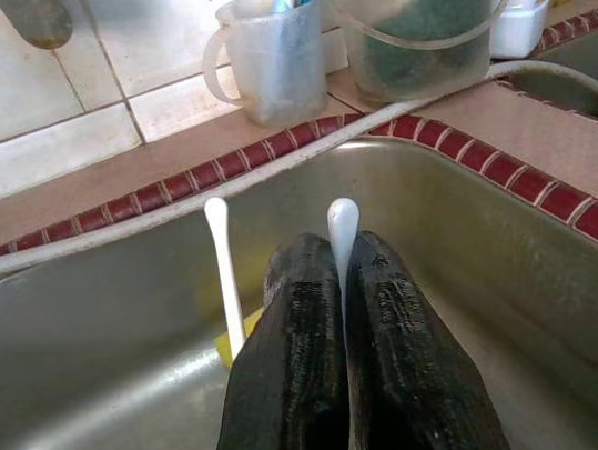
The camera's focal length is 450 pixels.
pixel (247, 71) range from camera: 30.9 cm
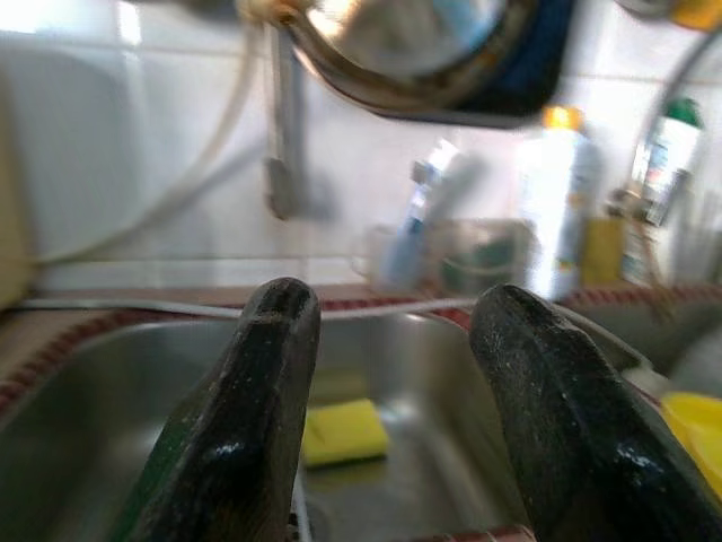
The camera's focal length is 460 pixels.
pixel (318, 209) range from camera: 57.7 cm
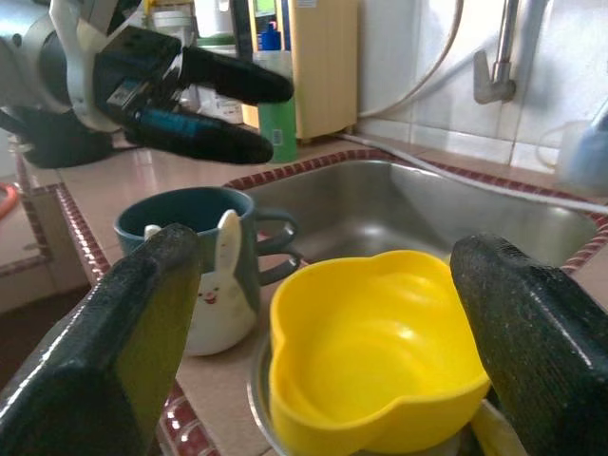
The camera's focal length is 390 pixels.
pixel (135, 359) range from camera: 6.0 cm
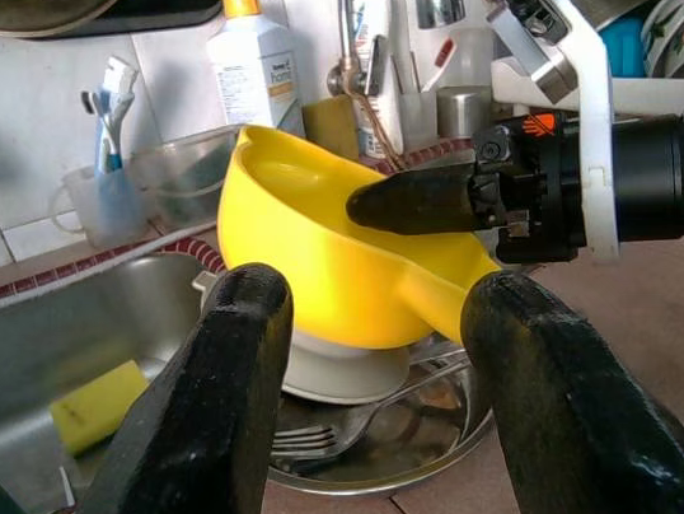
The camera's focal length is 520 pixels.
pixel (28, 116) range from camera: 53.3 cm
